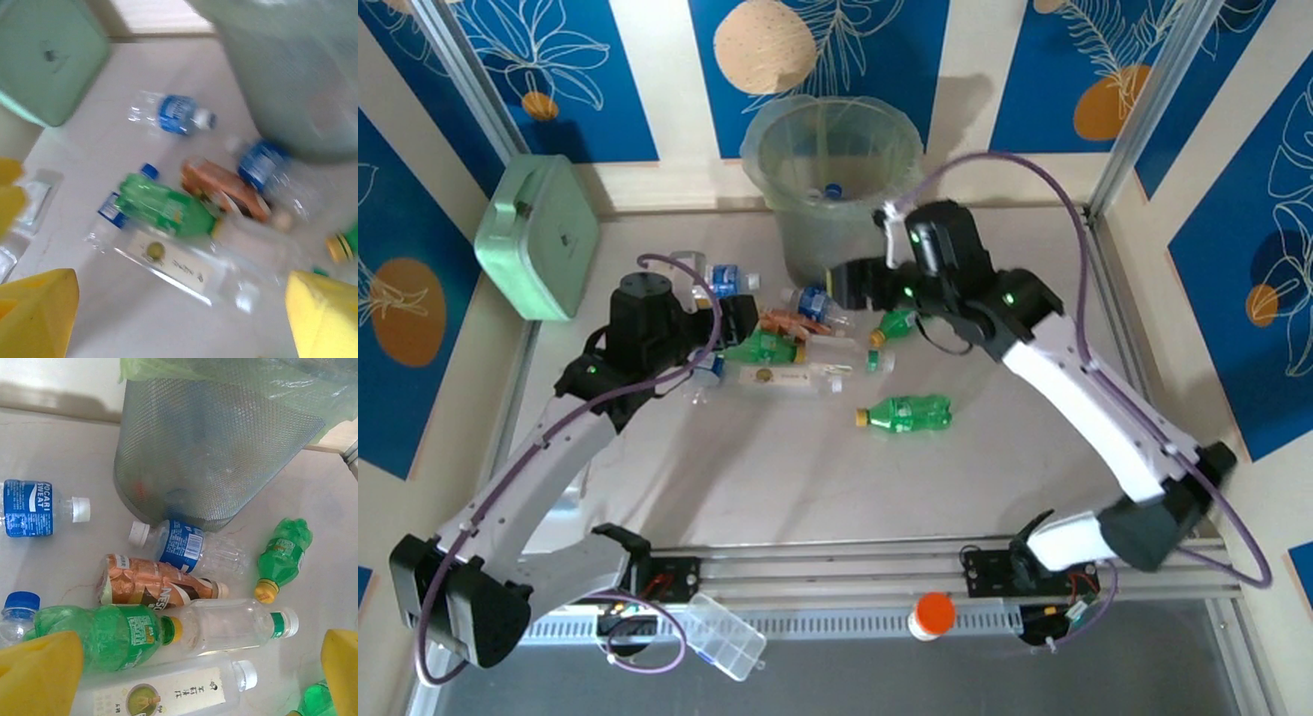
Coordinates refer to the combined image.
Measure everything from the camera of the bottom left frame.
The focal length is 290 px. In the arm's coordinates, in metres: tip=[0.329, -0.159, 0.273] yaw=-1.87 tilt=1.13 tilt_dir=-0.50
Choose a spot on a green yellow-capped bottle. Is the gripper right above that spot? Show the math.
Green yellow-capped bottle: pixel (107, 629)
Going straight down, the gripper lands at: (107, 710)
Offset right in the picture ≈ -0.013 m
Offset up in the picture ≈ 0.058 m
Picture right, in the arm's axes = (cos(yaw), sin(yaw)) = (cos(-1.87), sin(-1.87)) = (-0.295, -0.956)
Picture up, in the arm's axes = (-sin(yaw), cos(yaw)) = (0.956, -0.295)
Move = offset right * picture right + offset up * picture up = -0.013 * (-0.295, -0.956) + 0.058 * (0.956, -0.295) = (0.059, -0.005) m
Target = tip + move = (0.329, -0.159) + (0.059, -0.005) = (0.388, -0.164) m
Length of the move = sqrt(0.059^2 + (-0.005)^2) = 0.059 m
Lined up (within 0.02 m)? 0.059 >= 0.02, so no
